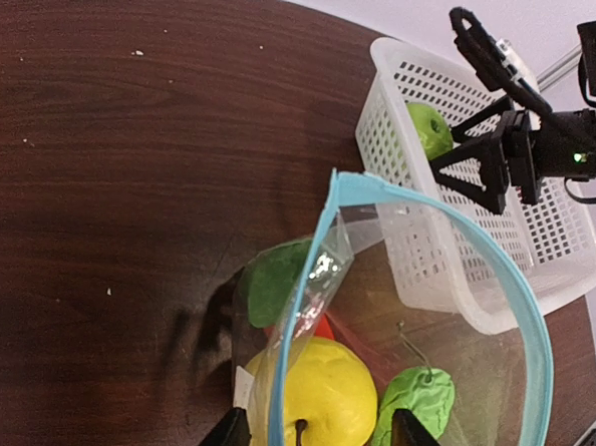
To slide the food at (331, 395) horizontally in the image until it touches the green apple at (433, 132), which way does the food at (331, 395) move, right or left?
right
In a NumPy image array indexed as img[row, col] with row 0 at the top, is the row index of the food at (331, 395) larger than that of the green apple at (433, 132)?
yes
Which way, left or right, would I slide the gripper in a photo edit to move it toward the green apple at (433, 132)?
right
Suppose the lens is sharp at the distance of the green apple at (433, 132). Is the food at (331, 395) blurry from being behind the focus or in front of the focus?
in front of the focus
